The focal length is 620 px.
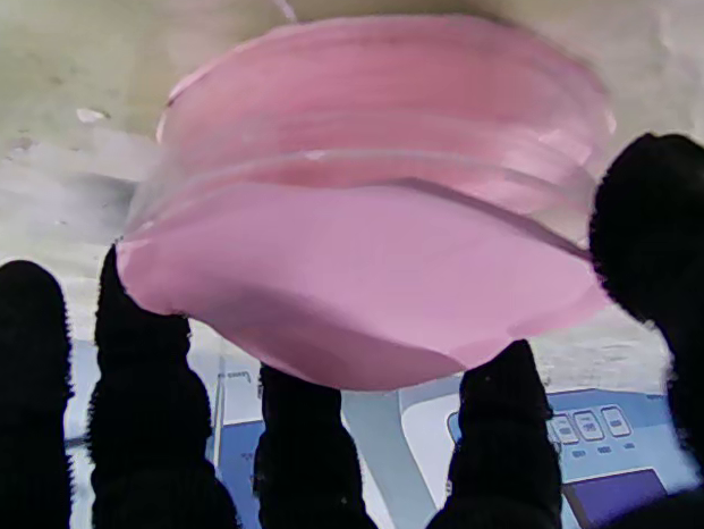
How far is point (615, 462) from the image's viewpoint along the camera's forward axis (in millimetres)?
613

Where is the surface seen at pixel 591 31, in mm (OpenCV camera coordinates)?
(34, -33, 89)

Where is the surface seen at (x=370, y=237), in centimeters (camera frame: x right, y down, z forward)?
(0.2, -0.4, 8.7)

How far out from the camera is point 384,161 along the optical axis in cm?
7.9

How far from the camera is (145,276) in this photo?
9.8 cm

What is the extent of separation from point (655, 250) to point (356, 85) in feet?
0.138

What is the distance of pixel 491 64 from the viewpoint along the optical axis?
3.38 inches

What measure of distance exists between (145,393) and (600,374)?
395 mm

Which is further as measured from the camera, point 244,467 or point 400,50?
point 244,467

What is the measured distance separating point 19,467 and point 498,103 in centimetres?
9.3

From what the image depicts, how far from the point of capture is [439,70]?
0.275 ft

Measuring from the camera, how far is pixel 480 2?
0.270 feet

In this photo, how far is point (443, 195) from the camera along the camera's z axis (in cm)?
8.1

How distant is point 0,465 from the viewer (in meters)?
0.097

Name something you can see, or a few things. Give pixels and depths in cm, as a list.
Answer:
- pink culture dish (370, 195): 8.0 cm

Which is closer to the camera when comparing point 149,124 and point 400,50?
point 400,50

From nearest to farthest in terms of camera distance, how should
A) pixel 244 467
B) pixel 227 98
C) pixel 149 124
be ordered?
pixel 227 98 < pixel 149 124 < pixel 244 467

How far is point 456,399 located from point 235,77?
19.23 inches
